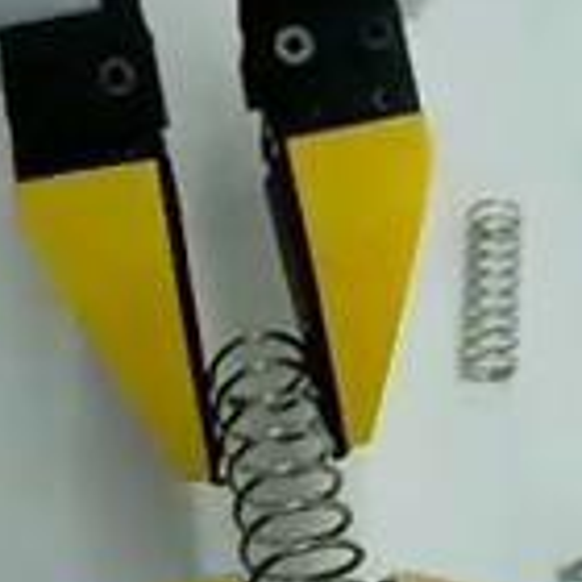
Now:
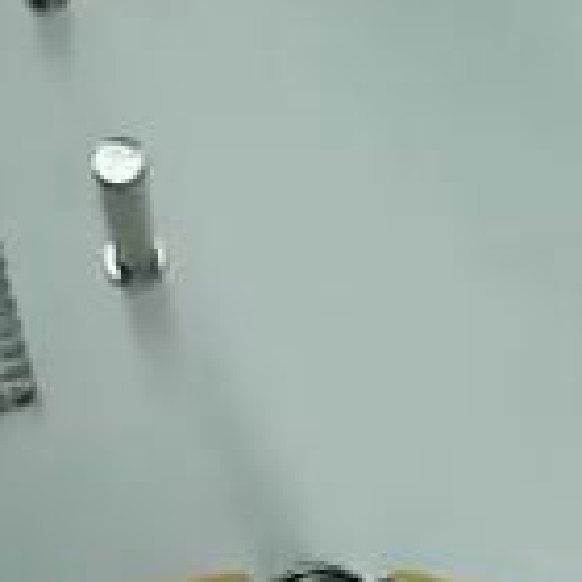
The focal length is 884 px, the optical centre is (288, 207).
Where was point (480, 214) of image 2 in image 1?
out of view
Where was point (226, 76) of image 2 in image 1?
out of view
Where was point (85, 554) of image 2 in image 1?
out of view
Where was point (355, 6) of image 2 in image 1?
out of view
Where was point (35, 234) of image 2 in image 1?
out of view
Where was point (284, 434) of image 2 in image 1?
out of view
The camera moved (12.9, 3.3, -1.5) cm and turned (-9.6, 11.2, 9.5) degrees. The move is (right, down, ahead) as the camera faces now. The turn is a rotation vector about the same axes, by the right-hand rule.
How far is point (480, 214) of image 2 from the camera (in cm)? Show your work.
In image 1: out of view, so can't triangulate
Depth ≈ 25.7 cm
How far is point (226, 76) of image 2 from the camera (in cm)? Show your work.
In image 1: out of view, so can't triangulate
Depth ≈ 27.0 cm
